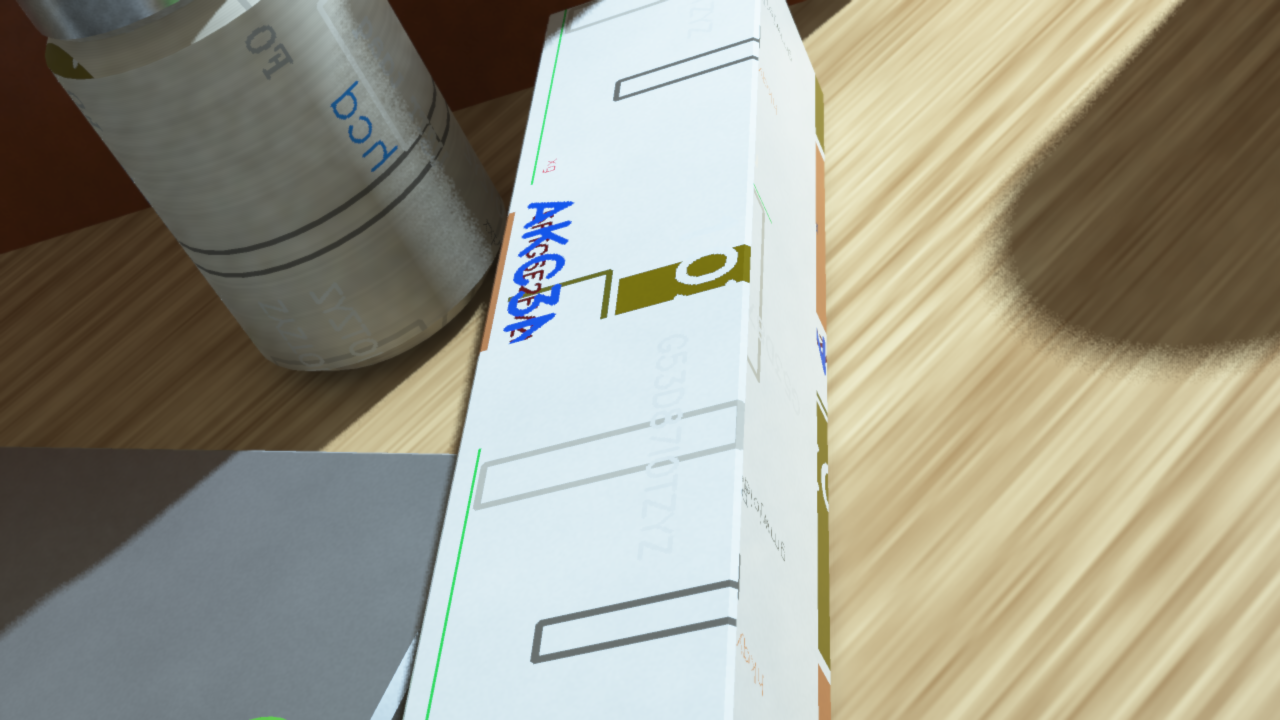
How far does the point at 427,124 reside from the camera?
337 mm

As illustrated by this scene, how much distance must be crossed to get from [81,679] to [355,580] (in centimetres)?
5.4

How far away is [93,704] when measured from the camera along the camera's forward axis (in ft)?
0.961

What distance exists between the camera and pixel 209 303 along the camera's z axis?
1.313 feet

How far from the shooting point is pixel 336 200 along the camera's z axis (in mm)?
324

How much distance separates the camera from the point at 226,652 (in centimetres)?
28.9

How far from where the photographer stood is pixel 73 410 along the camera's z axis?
390 mm

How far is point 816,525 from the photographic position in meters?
0.263

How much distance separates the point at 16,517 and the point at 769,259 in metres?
0.168

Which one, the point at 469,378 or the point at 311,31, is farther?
the point at 469,378

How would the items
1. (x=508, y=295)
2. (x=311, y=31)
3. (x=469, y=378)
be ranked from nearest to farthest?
(x=508, y=295) < (x=311, y=31) < (x=469, y=378)

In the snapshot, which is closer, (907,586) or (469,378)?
(907,586)

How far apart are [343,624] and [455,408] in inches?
2.46

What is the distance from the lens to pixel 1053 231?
0.300 m

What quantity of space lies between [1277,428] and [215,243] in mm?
195

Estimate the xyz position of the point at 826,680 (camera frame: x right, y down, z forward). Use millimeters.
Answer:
(27, 46, 246)

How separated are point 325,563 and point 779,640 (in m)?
0.098

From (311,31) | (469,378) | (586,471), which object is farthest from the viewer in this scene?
(469,378)

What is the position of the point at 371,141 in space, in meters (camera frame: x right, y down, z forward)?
(-0.051, -0.041, 0.324)

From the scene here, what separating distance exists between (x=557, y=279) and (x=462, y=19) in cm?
14.1

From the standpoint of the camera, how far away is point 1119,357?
27.3 centimetres

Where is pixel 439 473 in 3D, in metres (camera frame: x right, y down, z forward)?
(-0.035, 0.020, 0.301)
